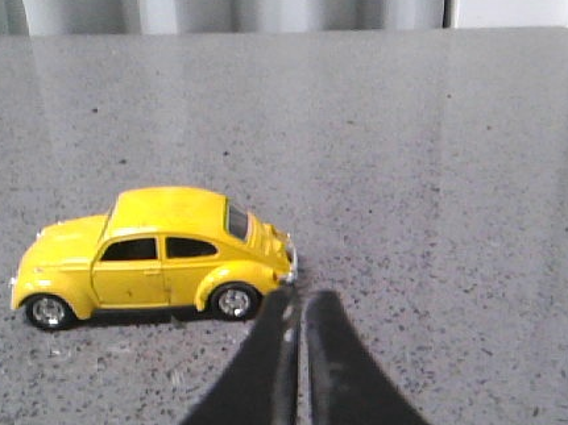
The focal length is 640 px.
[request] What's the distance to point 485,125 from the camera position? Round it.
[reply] 42 cm
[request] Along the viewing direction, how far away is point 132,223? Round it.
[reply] 25 cm
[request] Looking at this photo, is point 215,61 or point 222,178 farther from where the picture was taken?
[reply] Point 215,61
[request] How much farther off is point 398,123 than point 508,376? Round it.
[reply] 20 cm
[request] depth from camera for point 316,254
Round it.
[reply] 29 cm
